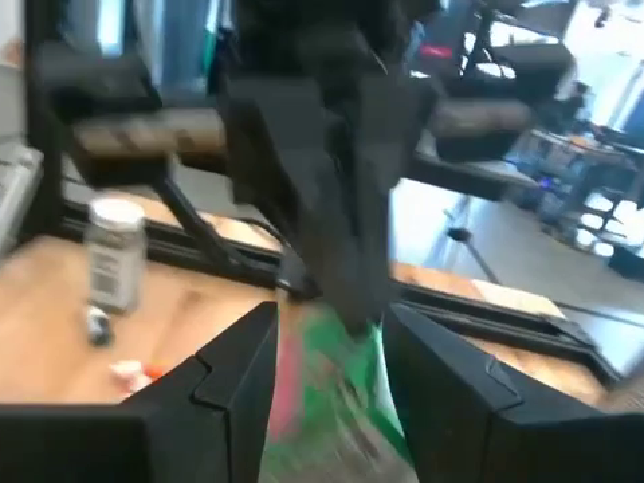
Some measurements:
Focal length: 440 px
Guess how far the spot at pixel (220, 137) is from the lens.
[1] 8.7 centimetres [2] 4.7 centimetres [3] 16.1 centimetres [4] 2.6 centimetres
[3]

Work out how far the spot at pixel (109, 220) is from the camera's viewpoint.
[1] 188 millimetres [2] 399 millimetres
[2]

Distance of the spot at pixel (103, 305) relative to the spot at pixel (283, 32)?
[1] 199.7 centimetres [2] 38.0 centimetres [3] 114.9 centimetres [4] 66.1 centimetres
[2]

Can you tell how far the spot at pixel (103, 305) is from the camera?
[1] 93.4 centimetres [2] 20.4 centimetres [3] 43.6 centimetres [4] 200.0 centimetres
[3]

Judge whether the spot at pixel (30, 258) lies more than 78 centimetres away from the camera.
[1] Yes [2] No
[2]

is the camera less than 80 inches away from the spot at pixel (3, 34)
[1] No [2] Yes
[1]

